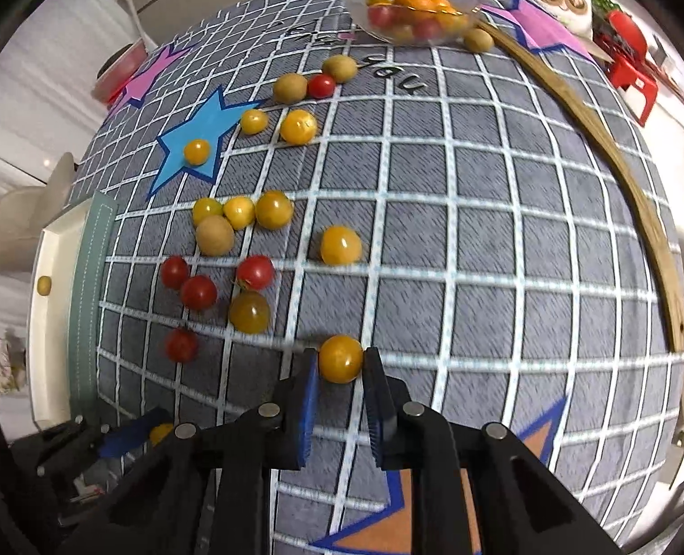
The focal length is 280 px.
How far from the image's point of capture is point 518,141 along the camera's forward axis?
139 mm

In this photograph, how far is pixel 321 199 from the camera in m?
0.155

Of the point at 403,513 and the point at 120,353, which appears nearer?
the point at 403,513

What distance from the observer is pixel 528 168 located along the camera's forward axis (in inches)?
5.29

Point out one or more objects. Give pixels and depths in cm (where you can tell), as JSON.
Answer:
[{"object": "curved wooden strip", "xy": [615, 160]}, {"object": "orange-yellow tomato", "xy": [340, 358], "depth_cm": 11.4}]

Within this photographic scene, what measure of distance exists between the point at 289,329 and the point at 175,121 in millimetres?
253

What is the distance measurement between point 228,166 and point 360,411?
183 mm

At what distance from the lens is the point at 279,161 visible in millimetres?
169

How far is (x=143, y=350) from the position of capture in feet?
0.533

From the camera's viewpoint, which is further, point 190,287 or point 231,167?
point 231,167

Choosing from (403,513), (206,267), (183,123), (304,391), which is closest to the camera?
(304,391)

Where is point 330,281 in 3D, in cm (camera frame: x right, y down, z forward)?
(-0.6, 0.2, 14.4)

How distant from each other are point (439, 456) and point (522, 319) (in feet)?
0.319

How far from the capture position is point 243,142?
183 mm

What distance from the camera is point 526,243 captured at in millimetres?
127

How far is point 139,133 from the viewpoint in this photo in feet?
0.776

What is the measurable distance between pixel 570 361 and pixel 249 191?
0.718ft

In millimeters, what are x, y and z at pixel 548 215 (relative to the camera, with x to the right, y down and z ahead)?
(121, -38, 126)
